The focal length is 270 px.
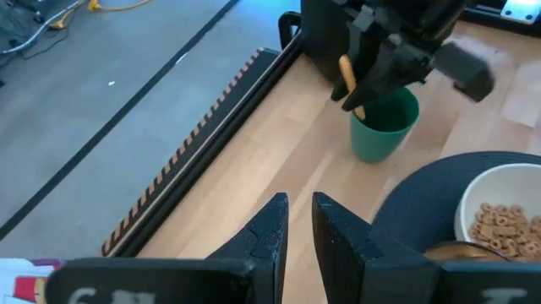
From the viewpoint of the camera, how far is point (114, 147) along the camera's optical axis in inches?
61.58

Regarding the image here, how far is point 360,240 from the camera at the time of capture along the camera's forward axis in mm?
67

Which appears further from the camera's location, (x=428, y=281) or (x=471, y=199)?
(x=471, y=199)

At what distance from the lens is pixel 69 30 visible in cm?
220.7

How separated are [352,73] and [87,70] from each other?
7.343 ft

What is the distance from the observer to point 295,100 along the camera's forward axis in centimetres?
47.7

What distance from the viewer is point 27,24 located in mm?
2214

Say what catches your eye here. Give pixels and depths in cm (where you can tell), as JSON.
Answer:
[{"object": "green cup", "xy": [385, 127]}, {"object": "orange-handled spoon", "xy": [347, 78], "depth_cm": 27.9}]

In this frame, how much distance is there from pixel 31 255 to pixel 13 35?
6.201 ft

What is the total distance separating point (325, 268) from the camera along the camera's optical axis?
0.087 m

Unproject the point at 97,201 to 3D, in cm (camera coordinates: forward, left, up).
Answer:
(140.5, 90.9, -24.1)

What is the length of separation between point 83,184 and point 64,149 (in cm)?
32.6

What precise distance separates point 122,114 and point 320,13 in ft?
5.379

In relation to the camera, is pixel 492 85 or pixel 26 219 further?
pixel 26 219

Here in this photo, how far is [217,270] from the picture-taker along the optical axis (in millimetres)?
35

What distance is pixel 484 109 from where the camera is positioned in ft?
1.361

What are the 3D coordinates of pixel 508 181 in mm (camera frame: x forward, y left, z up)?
(311, -271, -30)
